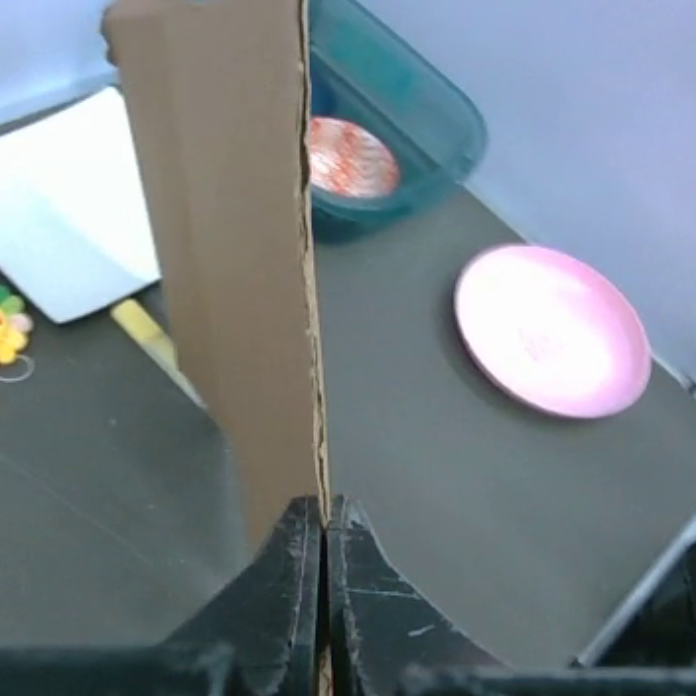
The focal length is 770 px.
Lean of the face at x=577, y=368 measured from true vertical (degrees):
87
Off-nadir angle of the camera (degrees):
37
